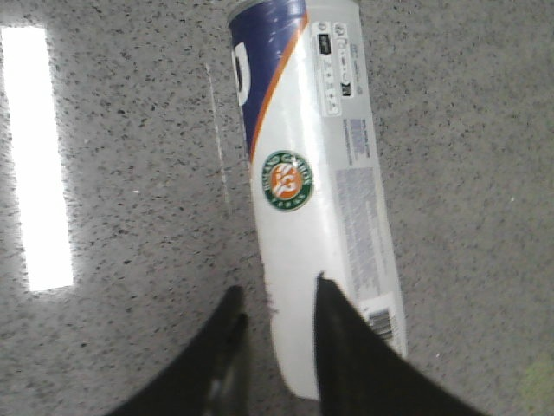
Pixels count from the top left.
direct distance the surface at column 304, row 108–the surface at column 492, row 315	23.8 centimeters
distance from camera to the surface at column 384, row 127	30.1 centimeters
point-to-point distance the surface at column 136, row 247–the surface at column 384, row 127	18.4 centimeters
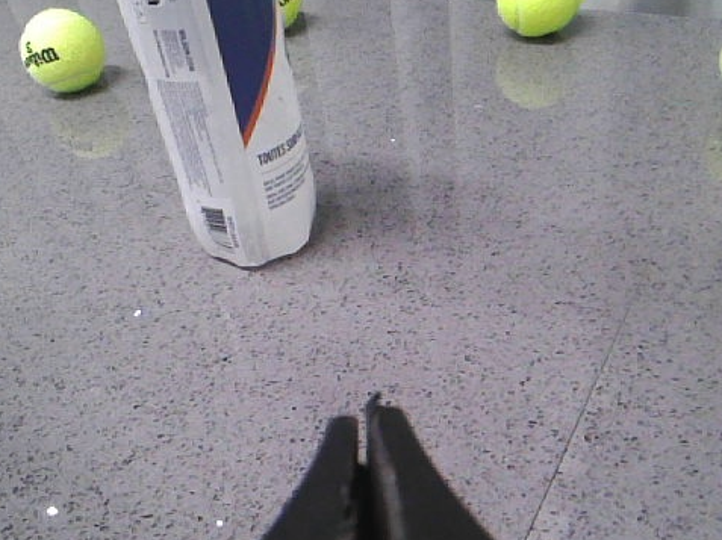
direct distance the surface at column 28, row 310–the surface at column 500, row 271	26.0 centimeters
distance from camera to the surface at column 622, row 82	54.4 centimeters
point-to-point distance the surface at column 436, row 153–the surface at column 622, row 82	15.8 centimeters
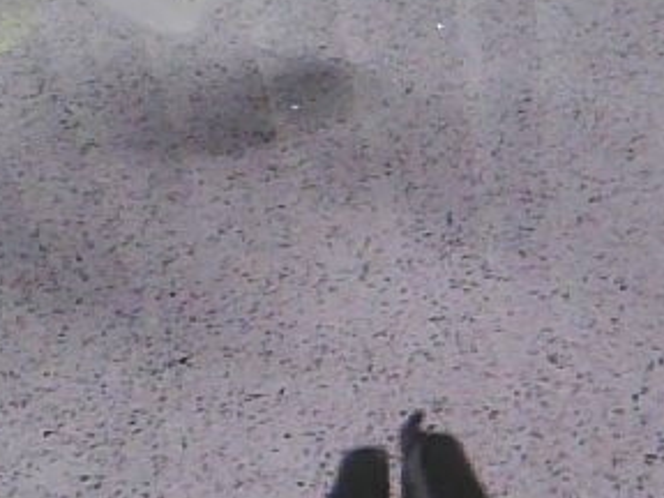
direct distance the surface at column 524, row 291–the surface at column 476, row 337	2.6 centimeters
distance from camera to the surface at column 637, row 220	38.9 centimeters
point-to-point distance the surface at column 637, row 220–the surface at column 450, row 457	29.6 centimeters
